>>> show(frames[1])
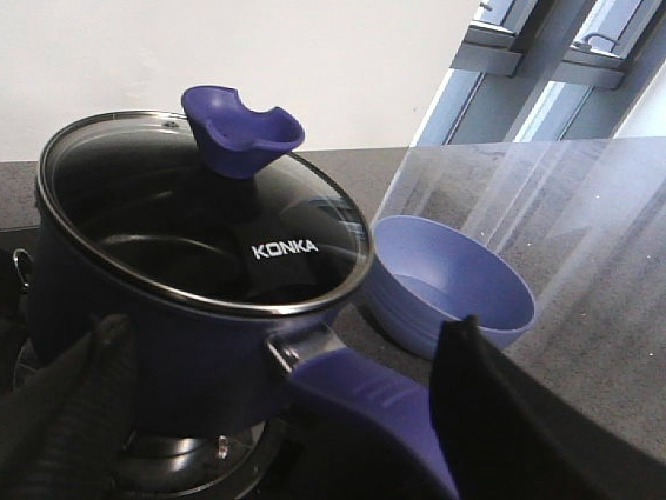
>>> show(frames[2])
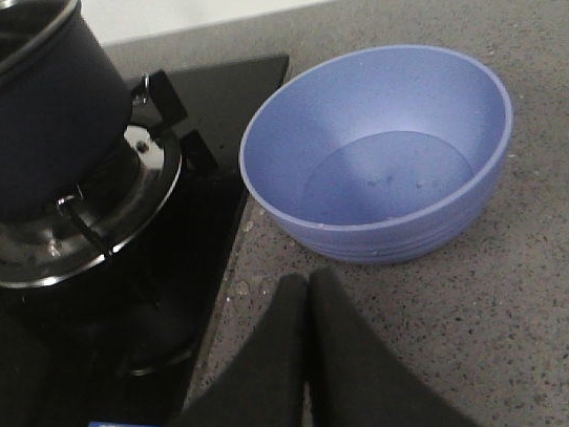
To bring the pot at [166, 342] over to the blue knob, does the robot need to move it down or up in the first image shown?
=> up
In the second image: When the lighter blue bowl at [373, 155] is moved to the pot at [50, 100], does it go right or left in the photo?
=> left
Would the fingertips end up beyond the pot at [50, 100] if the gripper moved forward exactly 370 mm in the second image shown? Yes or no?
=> yes
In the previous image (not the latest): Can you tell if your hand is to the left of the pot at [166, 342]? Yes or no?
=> no
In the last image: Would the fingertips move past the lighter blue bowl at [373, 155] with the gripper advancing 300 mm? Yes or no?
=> yes
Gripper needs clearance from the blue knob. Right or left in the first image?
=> right
